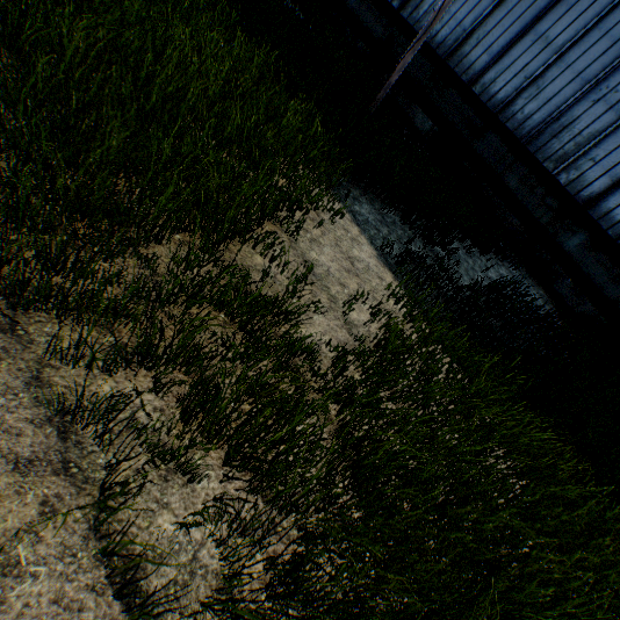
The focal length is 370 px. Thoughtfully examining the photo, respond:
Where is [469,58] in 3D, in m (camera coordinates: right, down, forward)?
(5.63, -8.81, 12.87)

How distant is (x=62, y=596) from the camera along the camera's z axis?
6.40 ft

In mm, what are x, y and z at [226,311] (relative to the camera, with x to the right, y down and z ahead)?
(-779, 21, 3578)

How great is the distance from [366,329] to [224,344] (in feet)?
6.87

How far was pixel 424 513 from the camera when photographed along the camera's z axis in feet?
10.6

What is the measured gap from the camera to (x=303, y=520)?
9.37 feet

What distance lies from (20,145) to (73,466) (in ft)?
9.06

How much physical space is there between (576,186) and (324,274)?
35.7ft

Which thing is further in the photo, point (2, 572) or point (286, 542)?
point (286, 542)

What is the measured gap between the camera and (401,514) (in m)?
3.14

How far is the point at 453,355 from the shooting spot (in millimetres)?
5416

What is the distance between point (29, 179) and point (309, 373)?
2.81 meters

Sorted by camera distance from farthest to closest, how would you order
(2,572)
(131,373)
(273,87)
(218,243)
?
(273,87) → (218,243) → (131,373) → (2,572)

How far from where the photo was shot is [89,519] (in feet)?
7.18

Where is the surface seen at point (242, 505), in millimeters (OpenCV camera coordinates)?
(-437, 1278, 2433)

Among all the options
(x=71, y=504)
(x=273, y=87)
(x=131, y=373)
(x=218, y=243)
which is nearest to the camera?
(x=71, y=504)

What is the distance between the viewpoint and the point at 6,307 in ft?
8.61

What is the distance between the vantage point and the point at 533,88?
11861 mm

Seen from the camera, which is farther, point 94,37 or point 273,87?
point 273,87

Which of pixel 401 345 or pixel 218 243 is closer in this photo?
pixel 218 243

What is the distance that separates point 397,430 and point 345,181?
4.59 metres

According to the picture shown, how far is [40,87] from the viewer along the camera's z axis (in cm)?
366

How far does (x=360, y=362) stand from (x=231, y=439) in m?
1.85
